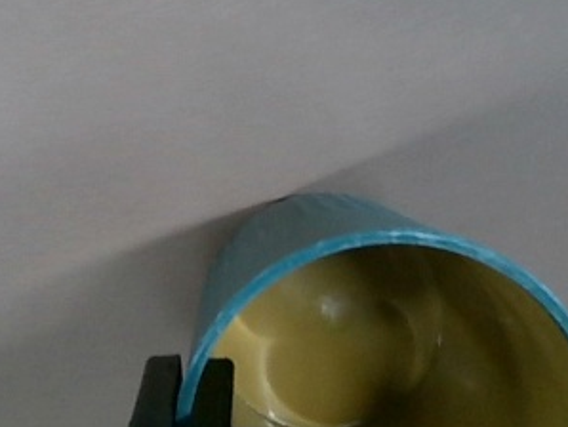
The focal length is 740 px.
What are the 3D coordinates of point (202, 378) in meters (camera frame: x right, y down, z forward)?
(-0.017, 0.033, 0.152)

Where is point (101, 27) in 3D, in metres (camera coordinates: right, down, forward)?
(-0.054, -0.055, 0.211)

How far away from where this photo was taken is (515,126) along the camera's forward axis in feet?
0.788

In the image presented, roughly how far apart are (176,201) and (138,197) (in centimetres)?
1.2

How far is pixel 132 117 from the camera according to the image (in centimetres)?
21.9

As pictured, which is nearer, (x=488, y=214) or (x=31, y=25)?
(x=31, y=25)

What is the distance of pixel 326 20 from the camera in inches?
8.73

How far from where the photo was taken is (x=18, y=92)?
0.693ft

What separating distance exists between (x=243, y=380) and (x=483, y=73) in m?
0.120

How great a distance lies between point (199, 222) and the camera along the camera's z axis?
23.0cm

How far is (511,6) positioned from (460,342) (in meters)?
0.104

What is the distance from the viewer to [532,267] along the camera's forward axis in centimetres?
25.4

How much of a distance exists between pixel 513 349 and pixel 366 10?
0.350 feet

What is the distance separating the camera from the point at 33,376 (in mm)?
233

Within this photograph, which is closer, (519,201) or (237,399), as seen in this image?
(237,399)

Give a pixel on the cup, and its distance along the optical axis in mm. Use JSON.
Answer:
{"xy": [424, 355], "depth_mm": 228}

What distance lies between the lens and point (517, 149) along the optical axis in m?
0.242

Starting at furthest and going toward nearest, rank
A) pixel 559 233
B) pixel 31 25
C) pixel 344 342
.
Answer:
pixel 559 233, pixel 344 342, pixel 31 25
